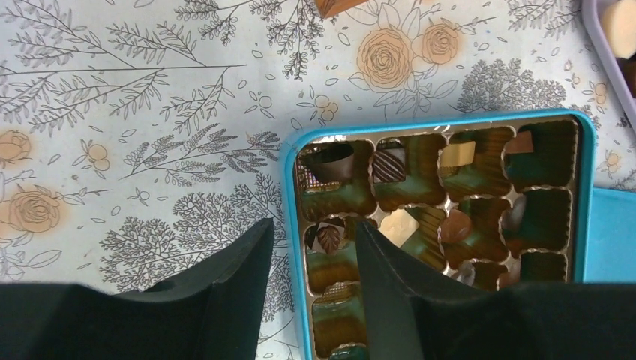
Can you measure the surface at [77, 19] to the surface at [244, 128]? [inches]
approximately 4.3 inches
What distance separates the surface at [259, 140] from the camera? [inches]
approximately 8.2 inches
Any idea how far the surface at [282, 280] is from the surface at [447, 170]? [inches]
approximately 5.4 inches
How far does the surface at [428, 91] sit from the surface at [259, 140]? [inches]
approximately 4.8 inches
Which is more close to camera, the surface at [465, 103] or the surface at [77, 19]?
the surface at [77, 19]
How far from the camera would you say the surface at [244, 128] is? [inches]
approximately 8.1 inches
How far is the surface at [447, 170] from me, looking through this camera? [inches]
approximately 8.5 inches
